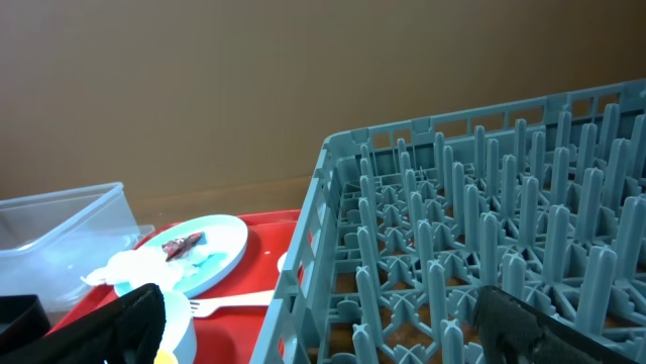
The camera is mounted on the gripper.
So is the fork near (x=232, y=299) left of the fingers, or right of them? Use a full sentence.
In the photo, the fork near (x=232, y=299) is found to the left of the gripper.
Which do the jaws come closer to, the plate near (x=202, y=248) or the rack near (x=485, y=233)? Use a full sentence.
If you compare the plate near (x=202, y=248) and the rack near (x=485, y=233), the one nearest the gripper jaws is the rack.
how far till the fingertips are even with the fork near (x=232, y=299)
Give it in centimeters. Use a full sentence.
Along the tool axis, the fork near (x=232, y=299) sits beyond the tool tip by 20.0 cm.
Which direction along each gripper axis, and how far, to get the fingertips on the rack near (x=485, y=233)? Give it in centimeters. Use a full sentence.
Measured from the fingertips in the gripper frame, the rack near (x=485, y=233) lies 13.7 cm to the right, 8.1 cm down and 15.9 cm forward.
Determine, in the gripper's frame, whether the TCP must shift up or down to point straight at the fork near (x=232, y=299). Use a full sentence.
In the gripper's own frame, the vertical direction toward the fork near (x=232, y=299) is down.
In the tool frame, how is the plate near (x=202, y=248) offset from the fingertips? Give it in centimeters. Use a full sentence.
Measured from the fingertips in the gripper frame, the plate near (x=202, y=248) lies 16.7 cm to the left, 20.4 cm down and 30.5 cm forward.
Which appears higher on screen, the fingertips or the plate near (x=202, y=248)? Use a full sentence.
The plate near (x=202, y=248) is higher in the frame.
